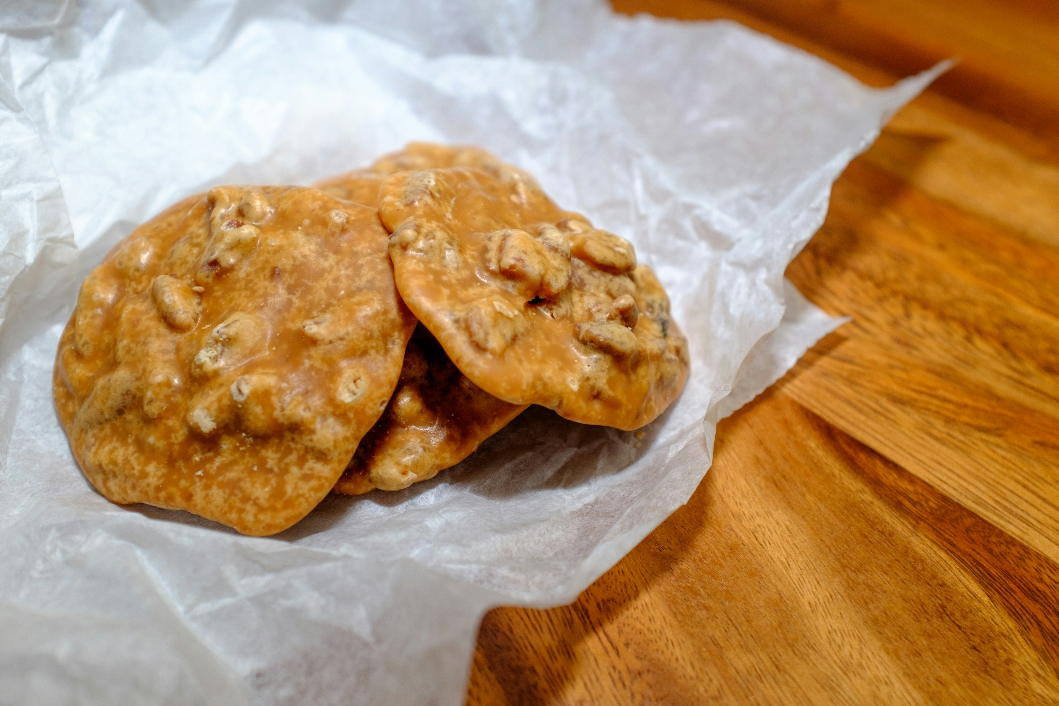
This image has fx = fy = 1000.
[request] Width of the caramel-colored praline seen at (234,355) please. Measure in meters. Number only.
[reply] 0.075
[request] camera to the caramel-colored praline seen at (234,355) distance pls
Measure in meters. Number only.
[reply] 0.192
